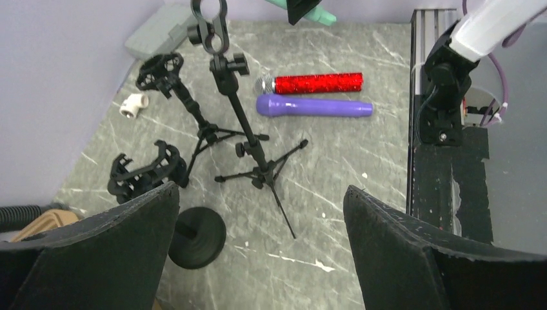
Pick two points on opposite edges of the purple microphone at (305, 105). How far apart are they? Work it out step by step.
Physical size ≈ 23.4 cm
Opposite edges: (256, 105), (372, 106)
Size in the image = √((372 - 256)² + (106 - 105)²) = 116 px
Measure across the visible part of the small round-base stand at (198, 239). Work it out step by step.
Physical size ≈ 10.8 cm
Opposite edges: (191, 268), (206, 207)
Size in the image = √((206 - 191)² + (268 - 207)²) = 63 px
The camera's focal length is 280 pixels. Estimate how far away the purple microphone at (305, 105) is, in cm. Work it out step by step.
Distance = focal length · physical size / size in the image = 280 · 23.4 / 116 = 56.5 cm
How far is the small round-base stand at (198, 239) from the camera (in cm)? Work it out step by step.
Distance = focal length · physical size / size in the image = 280 · 10.8 / 63 = 48.0 cm
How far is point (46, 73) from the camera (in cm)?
56.6
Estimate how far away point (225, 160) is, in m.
0.574
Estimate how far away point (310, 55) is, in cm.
67.9
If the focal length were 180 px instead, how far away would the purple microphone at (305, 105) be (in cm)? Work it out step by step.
Distance = focal length · physical size / size in the image = 180 · 23.4 / 116 = 36.3 cm
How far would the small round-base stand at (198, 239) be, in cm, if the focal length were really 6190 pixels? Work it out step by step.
Distance = focal length · physical size / size in the image = 6190 · 10.8 / 63 = 1061.1 cm
